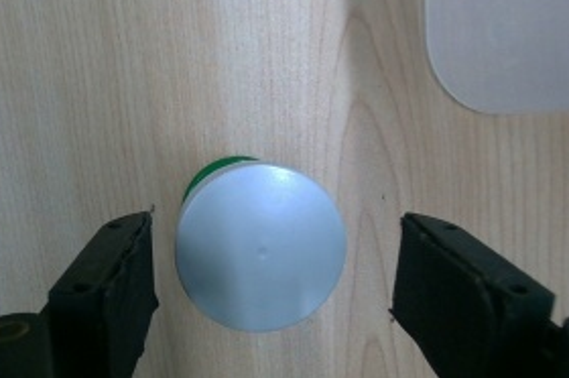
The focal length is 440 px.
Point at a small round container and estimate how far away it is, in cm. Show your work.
Location: (261, 244)
Edges: (177, 243), (344, 243)
Size in the image = 344 - 177 = 167 px
Actual size ~ 3.8 cm
Distance = focal length * actual size / size in the image = 440 * 3.8 / 167 = 10.0 cm
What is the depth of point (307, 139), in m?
0.15
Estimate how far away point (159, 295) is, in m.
0.16
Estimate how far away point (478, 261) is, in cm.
7.7
